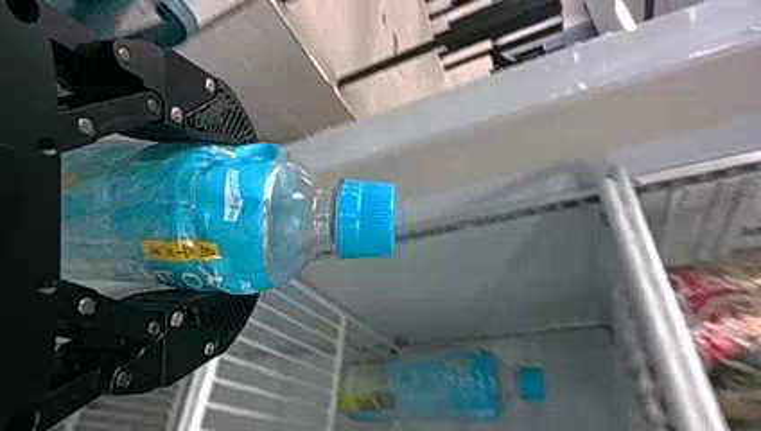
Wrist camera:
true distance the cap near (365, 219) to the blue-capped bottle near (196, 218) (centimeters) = 6.2
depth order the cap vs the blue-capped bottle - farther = cap
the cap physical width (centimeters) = 2.2
